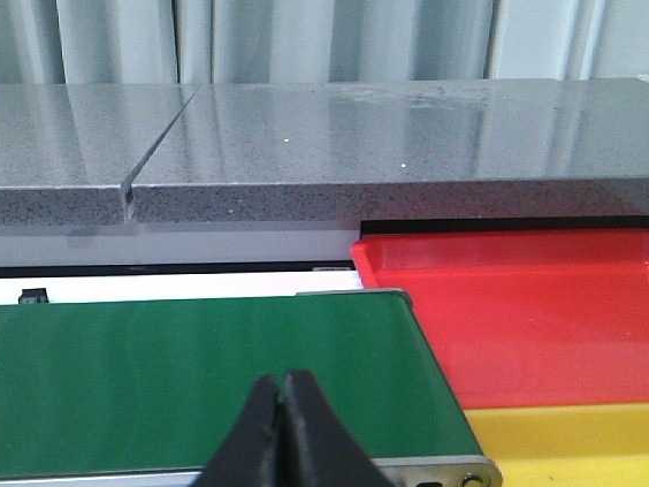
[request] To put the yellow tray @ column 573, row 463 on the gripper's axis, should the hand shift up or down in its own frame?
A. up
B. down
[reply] B. down
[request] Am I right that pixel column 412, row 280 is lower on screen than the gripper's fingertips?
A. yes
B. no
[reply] B. no
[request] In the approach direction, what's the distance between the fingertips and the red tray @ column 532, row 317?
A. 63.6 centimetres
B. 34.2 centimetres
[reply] B. 34.2 centimetres
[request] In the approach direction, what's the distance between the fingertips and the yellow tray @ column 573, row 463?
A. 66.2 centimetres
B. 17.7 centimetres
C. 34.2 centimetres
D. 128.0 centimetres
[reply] B. 17.7 centimetres
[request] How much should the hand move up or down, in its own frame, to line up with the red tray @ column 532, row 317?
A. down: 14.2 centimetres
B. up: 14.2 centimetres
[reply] A. down: 14.2 centimetres
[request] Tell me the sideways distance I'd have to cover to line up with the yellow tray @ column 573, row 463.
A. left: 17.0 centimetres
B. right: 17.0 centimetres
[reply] B. right: 17.0 centimetres
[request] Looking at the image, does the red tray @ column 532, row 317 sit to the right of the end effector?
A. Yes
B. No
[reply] A. Yes
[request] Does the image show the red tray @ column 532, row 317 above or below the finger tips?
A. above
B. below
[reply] A. above
